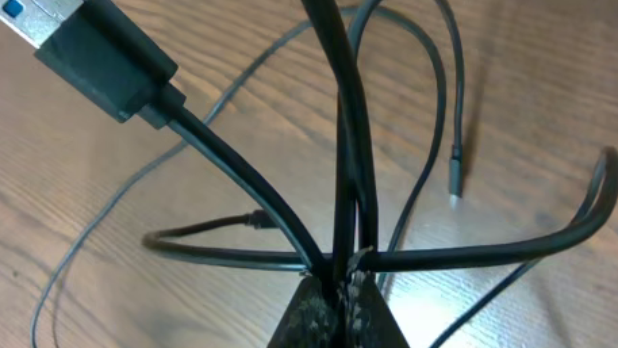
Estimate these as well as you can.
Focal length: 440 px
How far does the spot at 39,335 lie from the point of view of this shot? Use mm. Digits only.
491
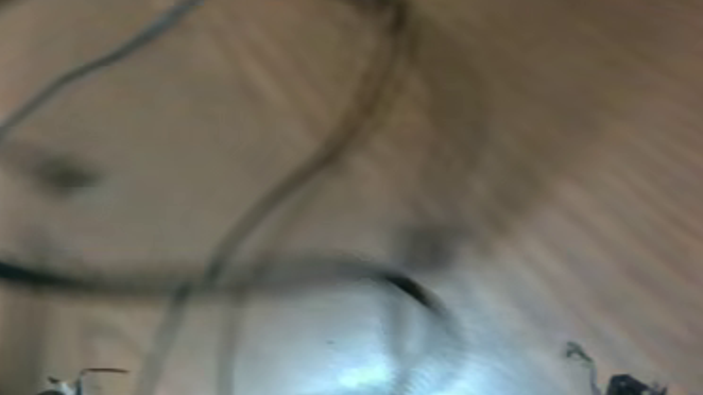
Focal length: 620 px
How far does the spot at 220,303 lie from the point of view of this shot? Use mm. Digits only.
378
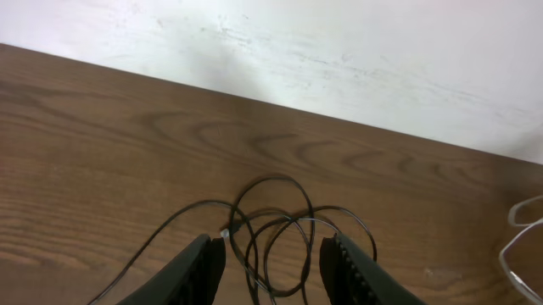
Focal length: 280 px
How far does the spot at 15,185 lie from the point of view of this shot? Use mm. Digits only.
396
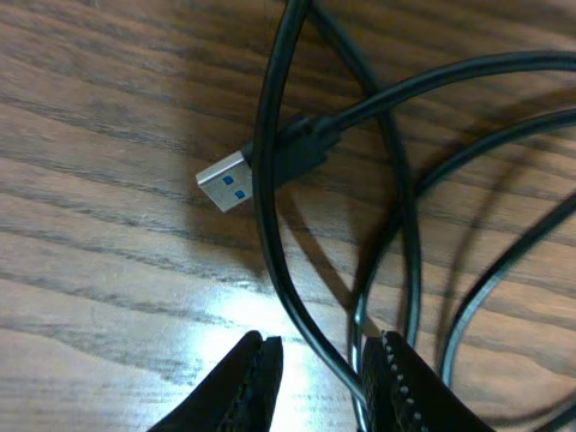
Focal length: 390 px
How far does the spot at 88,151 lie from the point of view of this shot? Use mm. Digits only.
103
